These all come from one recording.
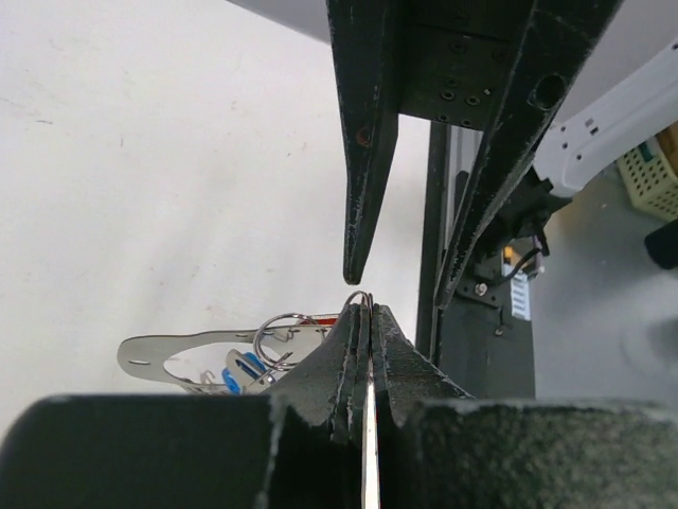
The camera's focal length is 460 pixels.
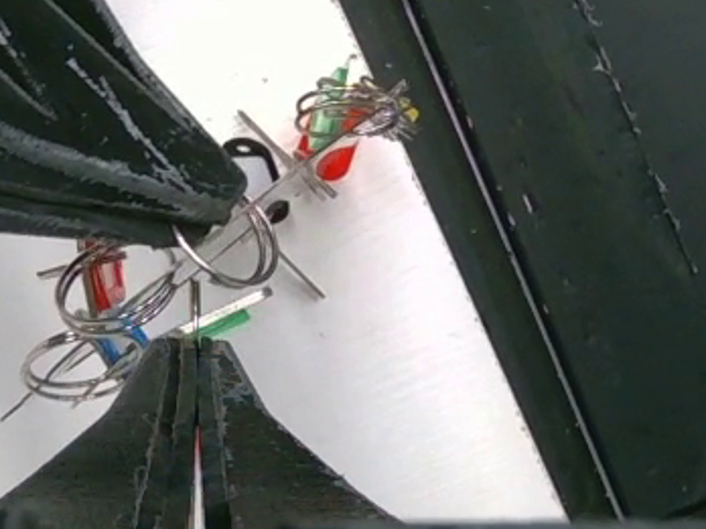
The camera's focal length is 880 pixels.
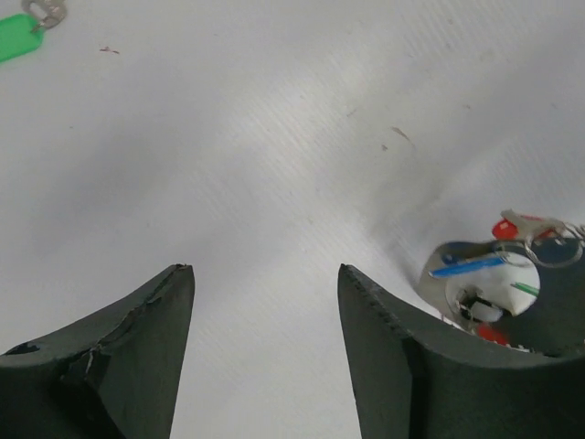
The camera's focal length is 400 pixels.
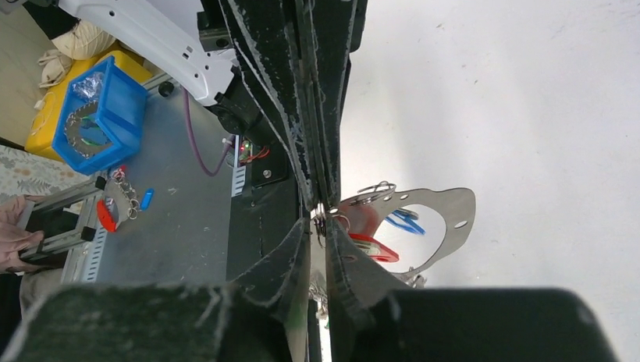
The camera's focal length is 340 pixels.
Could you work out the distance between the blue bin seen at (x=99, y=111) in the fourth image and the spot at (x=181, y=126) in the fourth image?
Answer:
16.3 centimeters
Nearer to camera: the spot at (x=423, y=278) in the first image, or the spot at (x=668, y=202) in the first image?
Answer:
the spot at (x=423, y=278) in the first image
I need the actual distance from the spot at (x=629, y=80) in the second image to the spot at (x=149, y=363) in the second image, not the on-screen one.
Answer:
31.1 centimeters
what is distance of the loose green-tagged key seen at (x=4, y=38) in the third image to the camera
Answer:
24.5 centimeters
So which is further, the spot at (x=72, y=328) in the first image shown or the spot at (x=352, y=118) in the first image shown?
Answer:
the spot at (x=72, y=328) in the first image shown
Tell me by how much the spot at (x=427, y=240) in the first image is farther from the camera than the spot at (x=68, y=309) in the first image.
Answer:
16.9 centimeters
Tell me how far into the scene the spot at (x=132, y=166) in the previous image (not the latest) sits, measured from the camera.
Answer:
27.6 centimeters
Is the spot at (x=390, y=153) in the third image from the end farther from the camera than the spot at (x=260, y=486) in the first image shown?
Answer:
yes
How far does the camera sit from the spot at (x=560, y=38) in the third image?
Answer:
30.7 centimeters
